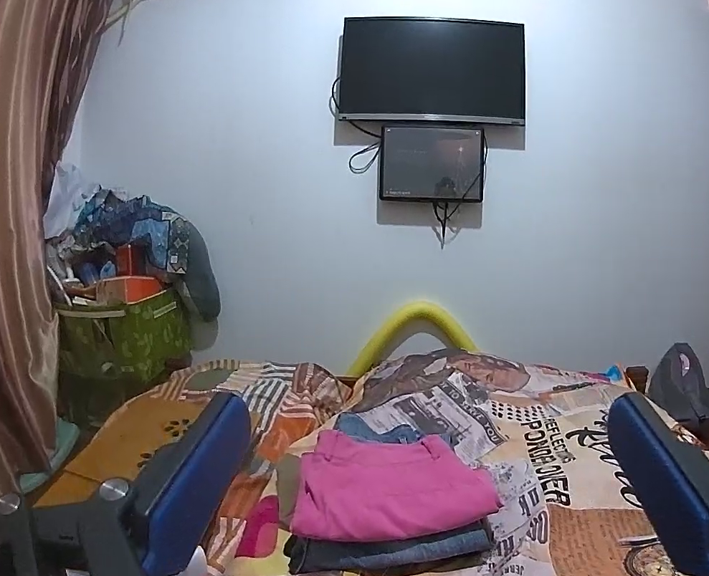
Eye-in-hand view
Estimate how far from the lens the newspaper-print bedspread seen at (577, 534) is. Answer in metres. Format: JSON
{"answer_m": 0.45}

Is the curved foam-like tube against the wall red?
No, it's yellow.

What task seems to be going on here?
Clothes are being folded and stacked on a bed.

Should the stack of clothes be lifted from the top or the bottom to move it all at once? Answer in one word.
Bottom

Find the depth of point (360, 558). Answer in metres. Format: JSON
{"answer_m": 0.46}

